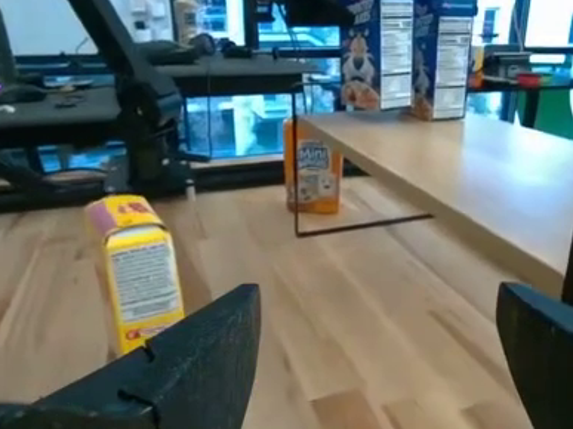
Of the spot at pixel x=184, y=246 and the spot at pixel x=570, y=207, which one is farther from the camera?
spot at pixel x=184, y=246
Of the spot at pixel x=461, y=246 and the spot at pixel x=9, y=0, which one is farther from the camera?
spot at pixel x=9, y=0
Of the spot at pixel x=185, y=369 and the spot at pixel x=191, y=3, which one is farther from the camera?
spot at pixel x=191, y=3
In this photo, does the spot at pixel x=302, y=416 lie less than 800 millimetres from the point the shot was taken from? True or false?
true
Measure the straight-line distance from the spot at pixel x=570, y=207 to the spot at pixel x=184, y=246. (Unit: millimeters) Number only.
428
